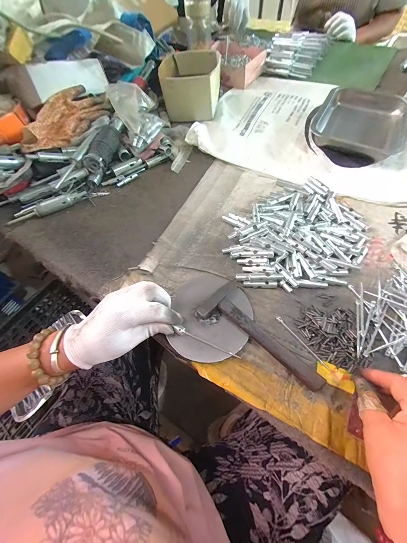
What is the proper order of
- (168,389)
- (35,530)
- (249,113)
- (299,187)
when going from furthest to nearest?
(168,389) → (249,113) → (299,187) → (35,530)

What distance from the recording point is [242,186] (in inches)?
18.95

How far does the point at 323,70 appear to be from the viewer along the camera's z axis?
0.73 metres

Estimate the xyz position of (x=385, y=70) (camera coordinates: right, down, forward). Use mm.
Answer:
(574, -634, 716)

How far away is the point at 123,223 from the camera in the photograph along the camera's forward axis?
0.44 m

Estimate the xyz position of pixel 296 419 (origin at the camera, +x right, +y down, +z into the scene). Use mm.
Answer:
(108, 173, 264)

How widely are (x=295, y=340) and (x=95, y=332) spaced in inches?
10.29

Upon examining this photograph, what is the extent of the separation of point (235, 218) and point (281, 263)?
121 millimetres

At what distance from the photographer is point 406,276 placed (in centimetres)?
34.9

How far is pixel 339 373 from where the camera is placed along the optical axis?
0.943 ft

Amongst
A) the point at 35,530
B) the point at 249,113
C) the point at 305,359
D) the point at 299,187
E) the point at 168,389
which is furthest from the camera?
the point at 168,389

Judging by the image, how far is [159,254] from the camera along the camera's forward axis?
0.39 m

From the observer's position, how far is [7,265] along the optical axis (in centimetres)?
106.2

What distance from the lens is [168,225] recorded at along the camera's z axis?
431 millimetres

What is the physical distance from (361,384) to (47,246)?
1.709ft

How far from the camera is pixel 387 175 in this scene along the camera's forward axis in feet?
1.54

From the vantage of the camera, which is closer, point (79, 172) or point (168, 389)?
point (79, 172)

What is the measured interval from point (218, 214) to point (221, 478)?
0.46 metres

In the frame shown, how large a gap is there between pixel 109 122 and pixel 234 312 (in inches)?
18.84

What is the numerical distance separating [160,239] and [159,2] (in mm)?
886

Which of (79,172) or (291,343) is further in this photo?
(79,172)

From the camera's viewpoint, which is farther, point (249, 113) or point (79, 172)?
point (249, 113)

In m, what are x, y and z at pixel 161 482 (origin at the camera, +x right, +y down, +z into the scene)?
(-0.056, 0.280, 0.300)
